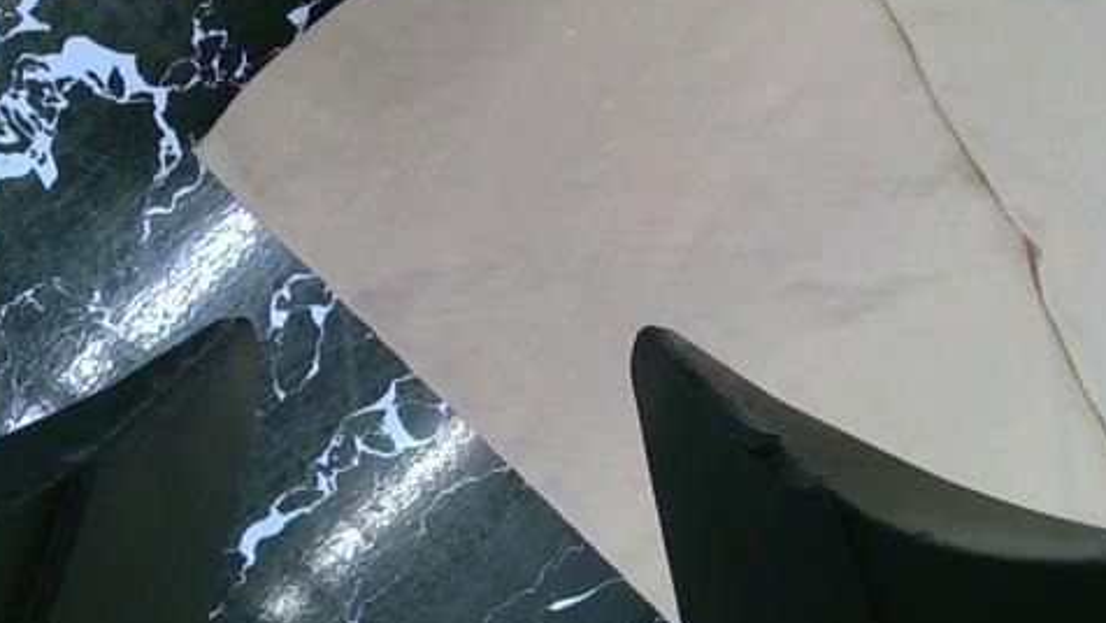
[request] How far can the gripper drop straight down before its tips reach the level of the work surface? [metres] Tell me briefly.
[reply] To bring its tips level with the work surface, the hand must descend 0.127 meters.
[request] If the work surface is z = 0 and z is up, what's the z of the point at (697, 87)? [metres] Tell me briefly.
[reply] Measured up from the work surface, the point at (697, 87) is at 0.000 meters.
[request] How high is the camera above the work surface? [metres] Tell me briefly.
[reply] The camera is 0.259 meters above the work surface.
